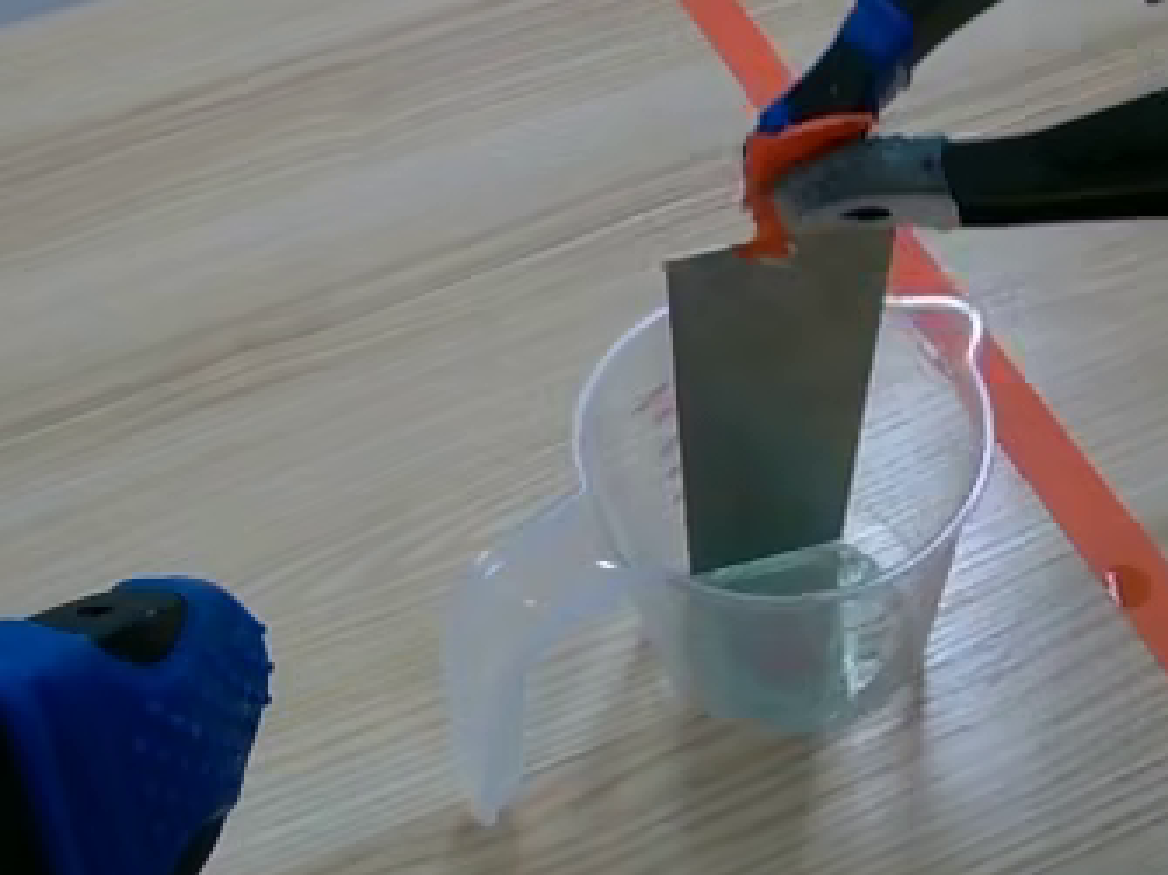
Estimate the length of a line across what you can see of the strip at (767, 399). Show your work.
Real size ≈ 4.0 cm
Endpoints: (679, 407), (867, 392)
Apparent size = √((867 − 679)² + (407 − 392)²) = 189 px
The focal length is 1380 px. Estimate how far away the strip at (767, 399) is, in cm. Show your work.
Depth = focal length × real size / apparent size = 1380 × 4.0 / 189 = 29.2 cm
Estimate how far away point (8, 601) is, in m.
0.393
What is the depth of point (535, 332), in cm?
44.0
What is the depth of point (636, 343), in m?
0.320
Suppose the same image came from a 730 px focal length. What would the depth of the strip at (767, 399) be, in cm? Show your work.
Depth = focal length × real size / apparent size = 730 × 4.0 / 189 = 15.4 cm
